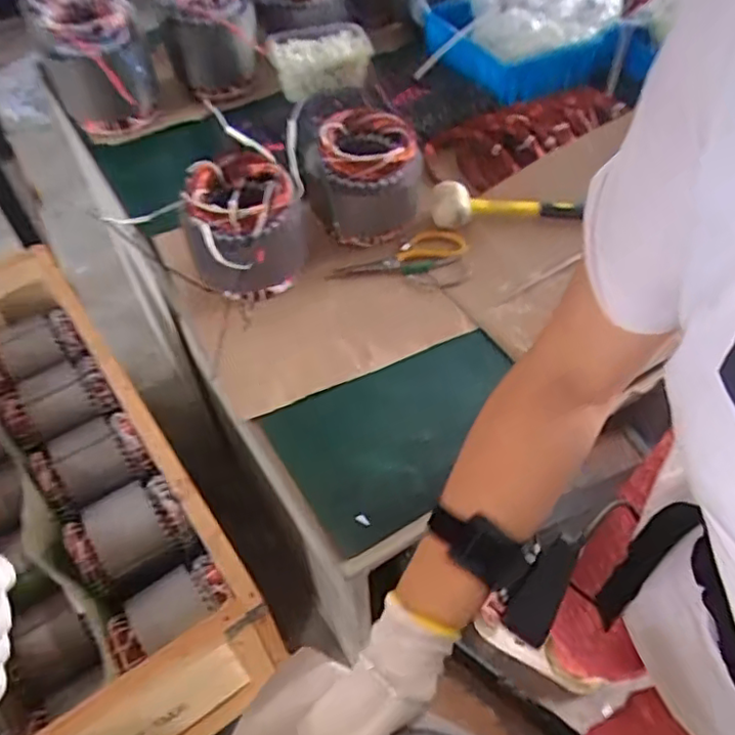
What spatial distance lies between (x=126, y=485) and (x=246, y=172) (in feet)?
2.00

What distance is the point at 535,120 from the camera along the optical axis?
101.5 centimetres

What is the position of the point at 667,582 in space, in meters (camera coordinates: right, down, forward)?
(0.198, 0.142, 0.422)

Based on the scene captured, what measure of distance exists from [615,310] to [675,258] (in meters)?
0.06

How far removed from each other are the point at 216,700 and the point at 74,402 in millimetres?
601

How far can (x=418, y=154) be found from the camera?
2.840 ft

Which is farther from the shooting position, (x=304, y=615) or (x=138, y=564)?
(x=304, y=615)

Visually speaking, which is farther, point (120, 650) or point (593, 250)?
point (120, 650)

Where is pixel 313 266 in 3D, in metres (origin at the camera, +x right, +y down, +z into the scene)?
(-0.074, -0.138, 0.879)

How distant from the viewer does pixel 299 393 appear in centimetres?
75.3

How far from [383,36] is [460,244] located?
2.168 ft

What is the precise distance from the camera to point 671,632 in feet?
1.38

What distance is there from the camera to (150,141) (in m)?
1.15

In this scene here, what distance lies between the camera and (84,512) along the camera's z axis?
107.0 cm

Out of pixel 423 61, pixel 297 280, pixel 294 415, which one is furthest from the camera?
pixel 423 61

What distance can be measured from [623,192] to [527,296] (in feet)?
1.74

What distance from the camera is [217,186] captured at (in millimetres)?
810

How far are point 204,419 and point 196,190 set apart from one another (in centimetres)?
101.0

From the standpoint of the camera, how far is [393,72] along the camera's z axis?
3.765 ft

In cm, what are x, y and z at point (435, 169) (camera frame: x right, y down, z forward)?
(11.6, -33.9, 109.4)

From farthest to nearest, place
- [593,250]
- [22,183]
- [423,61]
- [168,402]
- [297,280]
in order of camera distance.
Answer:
1. [22,183]
2. [168,402]
3. [423,61]
4. [297,280]
5. [593,250]

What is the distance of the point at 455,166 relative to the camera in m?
1.11

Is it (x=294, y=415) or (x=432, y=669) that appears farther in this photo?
(x=294, y=415)
